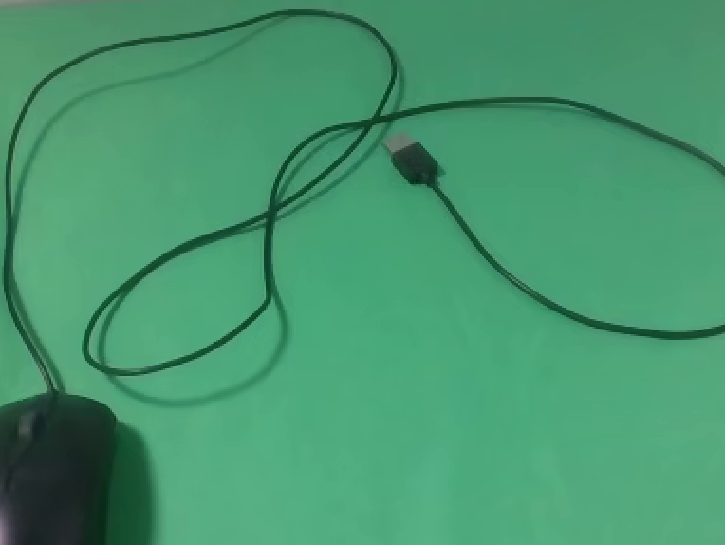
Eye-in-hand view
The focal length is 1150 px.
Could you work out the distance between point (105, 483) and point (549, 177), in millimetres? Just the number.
253
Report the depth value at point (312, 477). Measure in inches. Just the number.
17.2
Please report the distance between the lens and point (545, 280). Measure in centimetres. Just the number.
50.2
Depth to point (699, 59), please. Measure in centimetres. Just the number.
59.9
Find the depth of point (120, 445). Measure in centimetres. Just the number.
45.3
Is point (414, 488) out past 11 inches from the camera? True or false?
true
